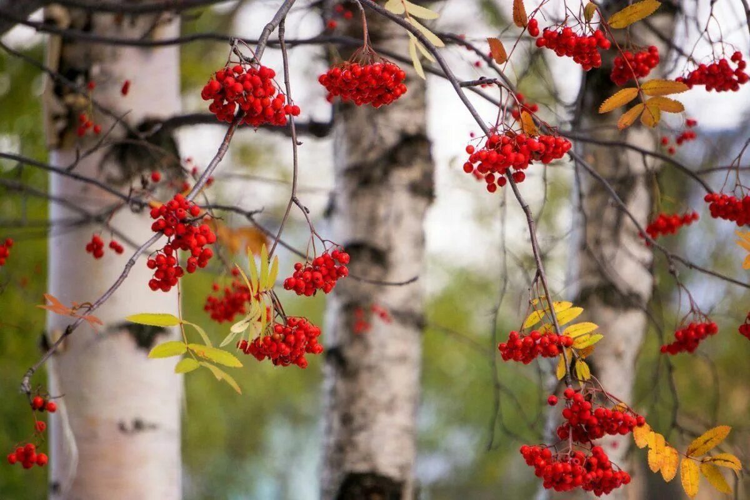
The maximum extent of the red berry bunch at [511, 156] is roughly 9.1 cm.
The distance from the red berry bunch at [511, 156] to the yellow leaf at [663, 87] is 25.2 cm.
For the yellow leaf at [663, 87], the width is 1.4 cm.
